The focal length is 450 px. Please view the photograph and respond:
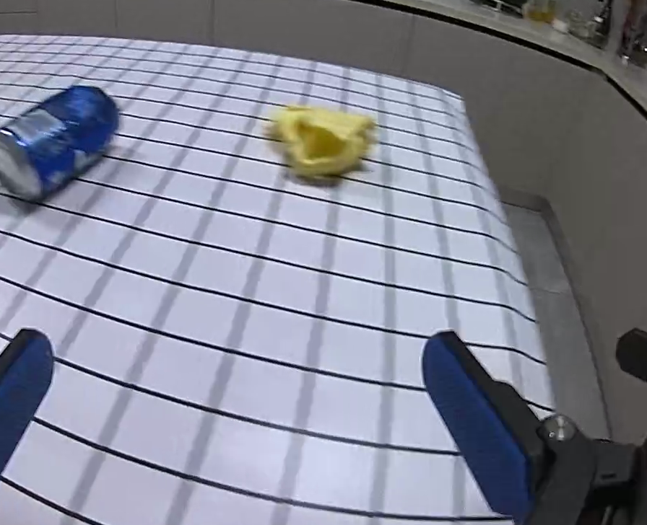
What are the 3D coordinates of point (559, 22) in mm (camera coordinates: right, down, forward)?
(1169, -1033, 1624)

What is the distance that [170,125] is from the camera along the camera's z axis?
38.4 centimetres

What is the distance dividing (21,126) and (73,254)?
0.339 feet

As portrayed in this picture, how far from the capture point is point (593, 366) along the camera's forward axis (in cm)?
139.0

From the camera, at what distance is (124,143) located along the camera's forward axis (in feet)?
1.155

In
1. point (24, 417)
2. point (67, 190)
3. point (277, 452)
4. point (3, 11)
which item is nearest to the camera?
point (24, 417)

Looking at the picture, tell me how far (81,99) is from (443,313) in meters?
0.309

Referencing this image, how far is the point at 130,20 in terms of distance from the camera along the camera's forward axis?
1.445 m

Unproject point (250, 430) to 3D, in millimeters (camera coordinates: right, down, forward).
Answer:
(-33, 84, 206)

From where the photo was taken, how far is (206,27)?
1.475m

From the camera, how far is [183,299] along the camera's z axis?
25.2 centimetres

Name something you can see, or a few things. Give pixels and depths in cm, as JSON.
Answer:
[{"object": "blue soda can", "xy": [55, 139], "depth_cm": 26.0}, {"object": "crumpled yellow wrapper", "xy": [321, 139], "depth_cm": 34.3}, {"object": "white checked table", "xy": [173, 292], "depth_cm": 25.4}]

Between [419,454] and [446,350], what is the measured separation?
0.134 metres

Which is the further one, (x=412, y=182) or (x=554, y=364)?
(x=554, y=364)

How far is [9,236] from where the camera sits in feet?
0.823

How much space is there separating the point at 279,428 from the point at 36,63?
1.794ft

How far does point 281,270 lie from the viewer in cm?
28.5
